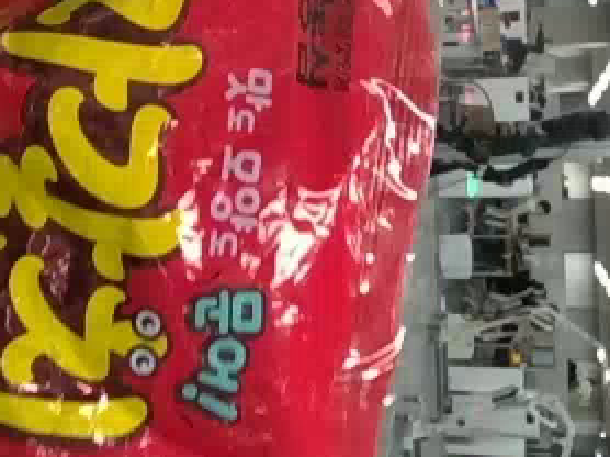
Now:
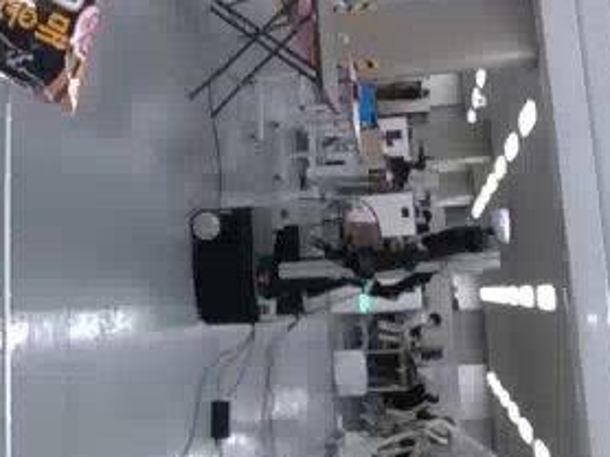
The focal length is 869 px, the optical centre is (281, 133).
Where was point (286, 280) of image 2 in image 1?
hidden
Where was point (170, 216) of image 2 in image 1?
hidden
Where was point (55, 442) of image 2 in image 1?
hidden
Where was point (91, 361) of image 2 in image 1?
hidden
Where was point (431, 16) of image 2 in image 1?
out of view
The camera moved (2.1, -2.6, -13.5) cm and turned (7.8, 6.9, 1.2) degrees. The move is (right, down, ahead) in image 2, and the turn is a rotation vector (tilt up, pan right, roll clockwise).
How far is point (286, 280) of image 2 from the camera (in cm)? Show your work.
Same point in image 1: hidden, so can't triangulate
Depth by eye ≈ 411.2 cm
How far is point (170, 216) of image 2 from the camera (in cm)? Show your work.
Same point in image 1: hidden, so can't triangulate
Depth by eye ≈ 367.1 cm
